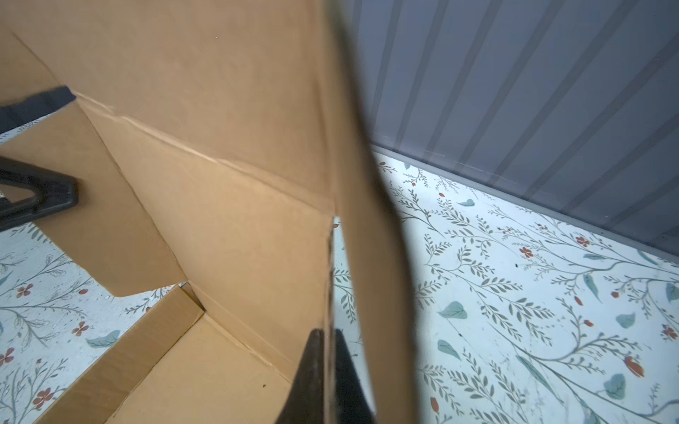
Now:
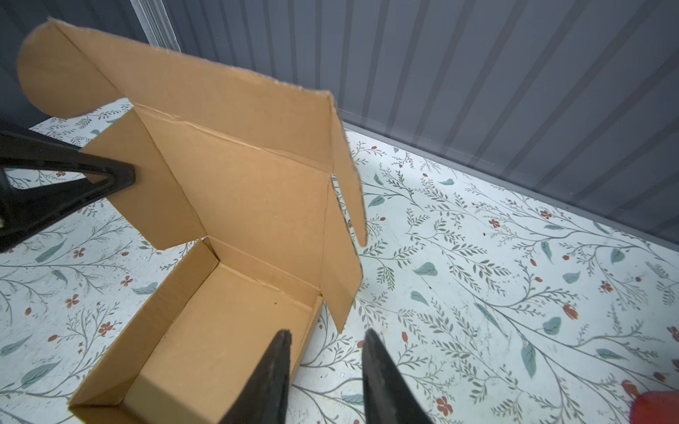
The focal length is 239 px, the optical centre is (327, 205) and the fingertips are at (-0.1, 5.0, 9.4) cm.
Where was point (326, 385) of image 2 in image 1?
out of view
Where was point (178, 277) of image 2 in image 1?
[139, 334]
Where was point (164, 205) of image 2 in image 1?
[120, 238]
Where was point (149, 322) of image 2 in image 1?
[89, 399]
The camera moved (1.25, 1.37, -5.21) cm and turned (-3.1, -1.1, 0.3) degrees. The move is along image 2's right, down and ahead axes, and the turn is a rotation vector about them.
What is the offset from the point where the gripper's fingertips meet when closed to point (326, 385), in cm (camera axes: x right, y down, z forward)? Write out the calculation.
In image 1: out of view, so can't triangulate
Estimated depth ≈ 24.0 cm
Right of the camera ≈ 0.0 cm
Down from the camera ≈ 16.9 cm
From the fingertips = (right, down, depth) - fingertips = (0.0, 16.9, 24.0) - (-0.1, 5.0, 9.4) = (0.1, 11.9, 14.6) cm
Between the fingers? no
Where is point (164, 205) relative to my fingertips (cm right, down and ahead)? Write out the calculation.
In image 1: (120, 238)
Lens distortion: small
With the camera's turn undone = (120, 238) rotated by (3.1, 1.1, -0.3) degrees = (129, 226)
Shift in x = 129 - 164 = -35 px
Pixels from centre = 129 - 327 = -198 px
Depth = (focal length × move right - pixels from centre × move ahead) / shift = (239 × 1.25 - (-198) × (-5.21)) / (-35) = (298.75 - 1031.58) / (-35) = -732.83 / (-35) = 20.9 cm
Right of the camera = (x - centre x) × depth / focal length = (164 - 327) × 20.9 / 239 = -14.3 cm
Down from the camera = (y - centre y) × depth / focal length = (205 - 205) × 20.9 / 239 = 0.0 cm
From the fingertips = (right, down, depth) - fingertips = (-14.3, 0.0, 20.9) - (-0.1, 5.0, 9.4) = (-14.2, -5.0, 11.5) cm
Between the fingers? no
